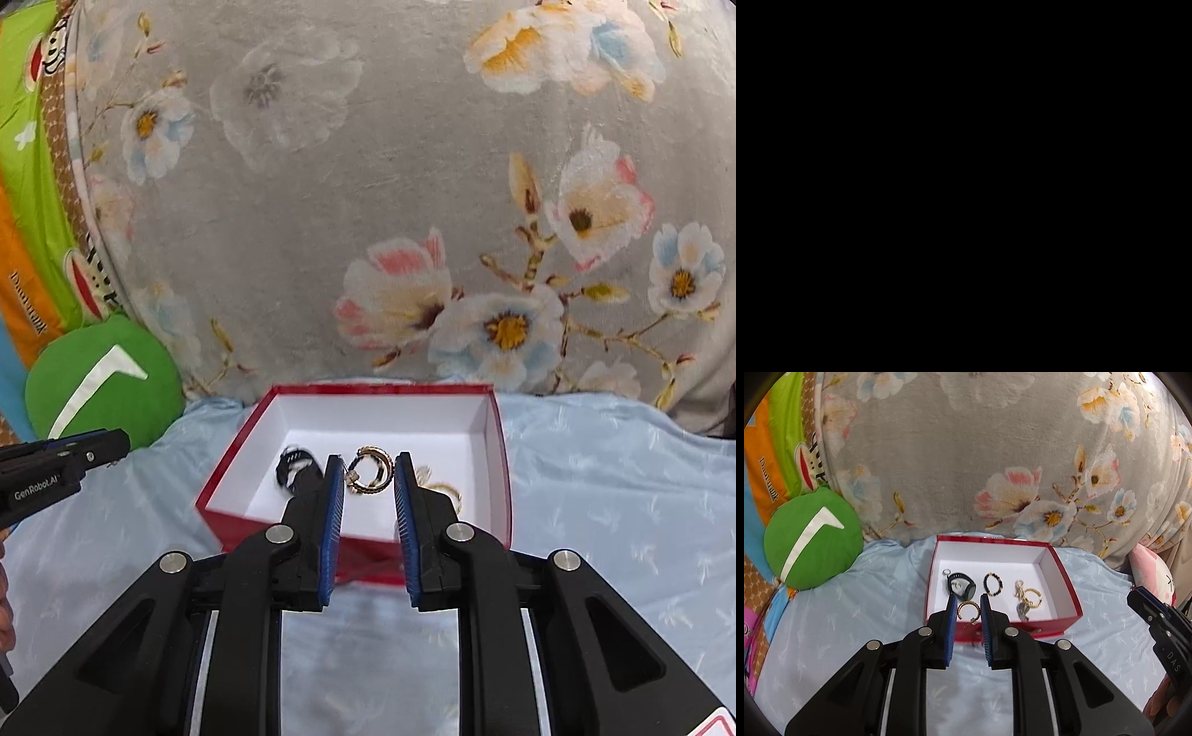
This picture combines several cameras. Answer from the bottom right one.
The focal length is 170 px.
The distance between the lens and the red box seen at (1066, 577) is 379 millimeters.
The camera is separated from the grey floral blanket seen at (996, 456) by 366 millimeters.
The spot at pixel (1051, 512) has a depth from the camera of 486 millimeters.
